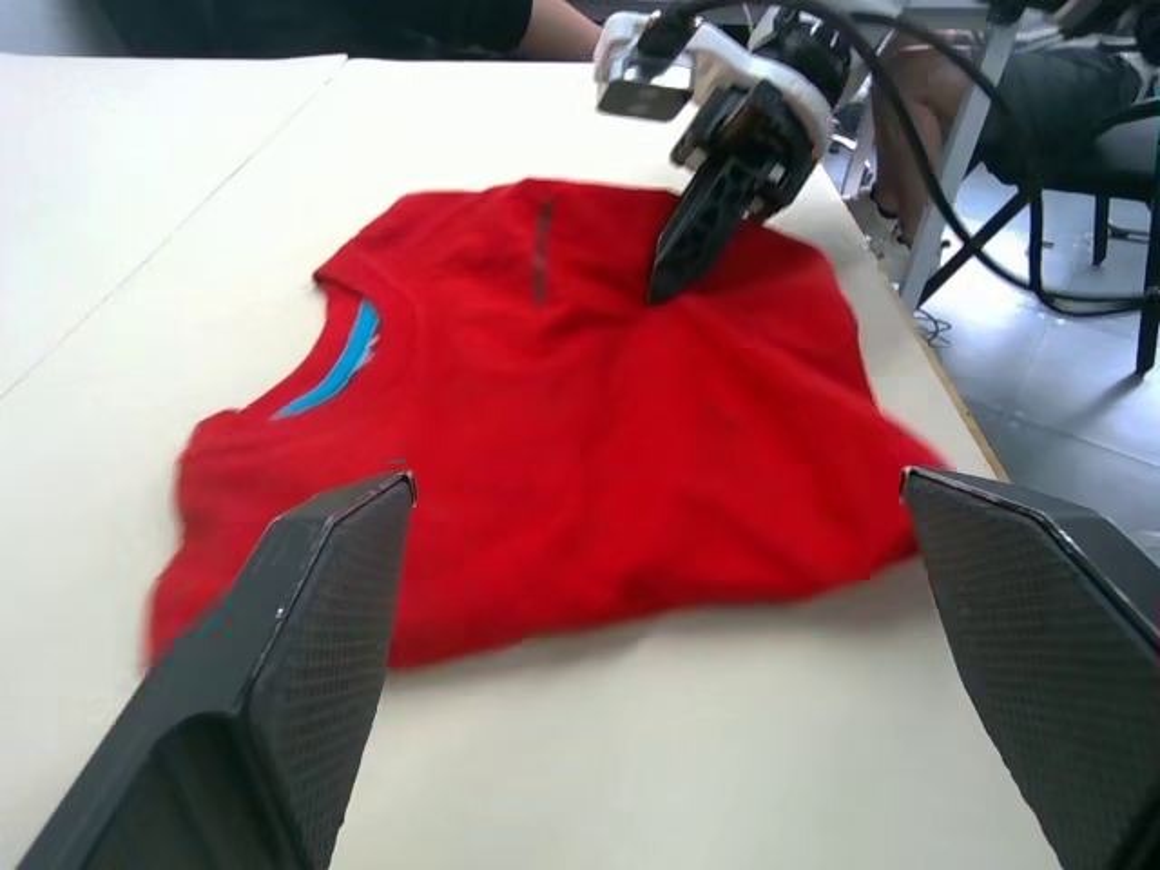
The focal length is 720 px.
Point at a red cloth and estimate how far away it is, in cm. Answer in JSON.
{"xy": [622, 457], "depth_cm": 24.1}
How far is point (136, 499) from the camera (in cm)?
23.5
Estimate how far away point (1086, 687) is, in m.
0.065
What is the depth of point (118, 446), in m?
0.254
